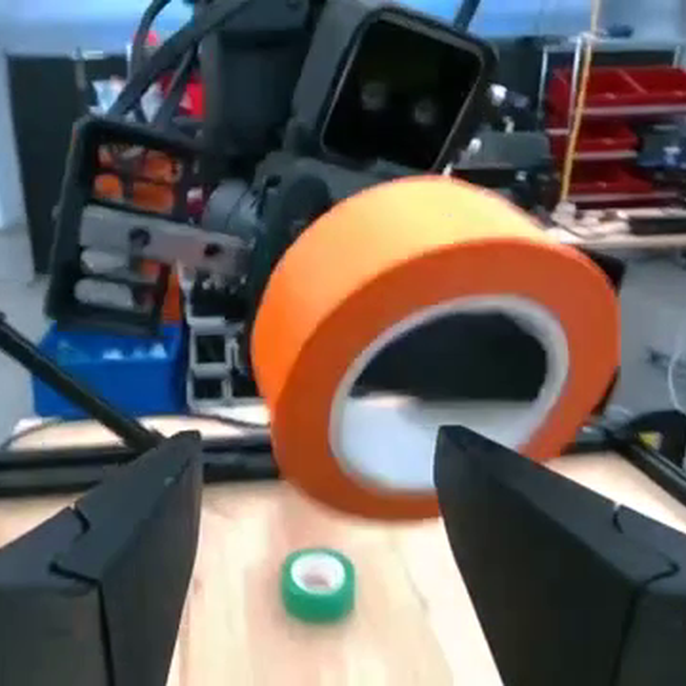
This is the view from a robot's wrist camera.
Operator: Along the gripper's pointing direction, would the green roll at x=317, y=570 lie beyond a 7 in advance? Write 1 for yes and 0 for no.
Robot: 1
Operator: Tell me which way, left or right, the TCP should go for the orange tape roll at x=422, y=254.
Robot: right
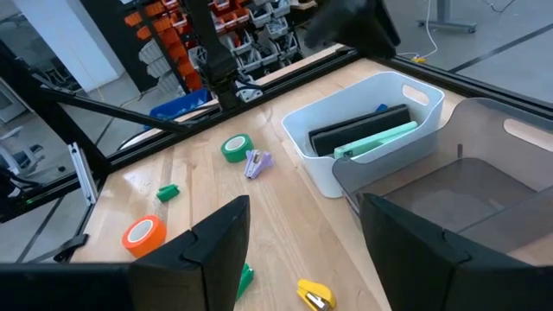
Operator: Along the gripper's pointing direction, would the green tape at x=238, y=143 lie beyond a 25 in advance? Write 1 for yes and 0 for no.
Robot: 0
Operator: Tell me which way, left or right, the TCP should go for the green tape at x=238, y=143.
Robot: left
